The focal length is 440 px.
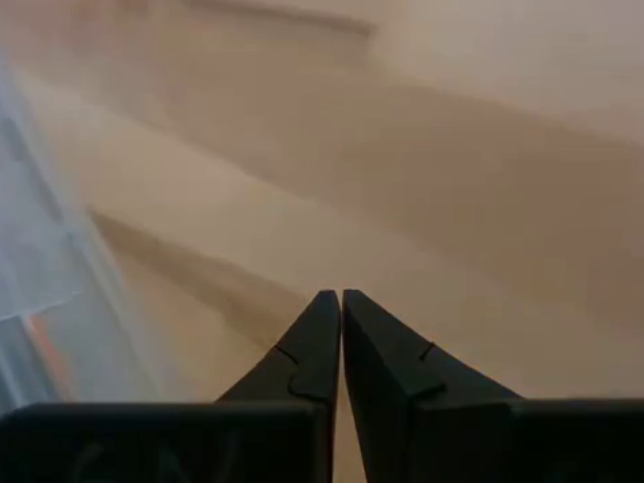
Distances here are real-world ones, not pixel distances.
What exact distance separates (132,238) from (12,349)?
0.114 m

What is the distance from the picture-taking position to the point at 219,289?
0.174m

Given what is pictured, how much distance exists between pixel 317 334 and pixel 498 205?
0.076 metres

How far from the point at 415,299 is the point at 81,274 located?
0.168 m

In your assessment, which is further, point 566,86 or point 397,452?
point 566,86

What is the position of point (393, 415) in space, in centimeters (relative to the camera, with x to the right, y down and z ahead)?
(1.1, 2.7, 6.8)

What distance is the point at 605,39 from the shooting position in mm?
113

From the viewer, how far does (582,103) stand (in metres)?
0.116

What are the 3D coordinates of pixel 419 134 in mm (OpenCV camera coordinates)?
(30, -33, 136)

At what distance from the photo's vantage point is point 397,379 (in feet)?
0.214

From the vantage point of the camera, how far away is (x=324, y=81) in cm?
14.8

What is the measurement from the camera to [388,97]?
13.9cm

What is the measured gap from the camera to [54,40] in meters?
0.213

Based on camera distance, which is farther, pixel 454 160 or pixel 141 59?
pixel 141 59

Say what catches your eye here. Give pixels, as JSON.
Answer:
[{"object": "lid", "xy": [2, 228]}]

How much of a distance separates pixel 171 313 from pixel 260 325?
47 millimetres

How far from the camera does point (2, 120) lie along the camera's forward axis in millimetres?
239
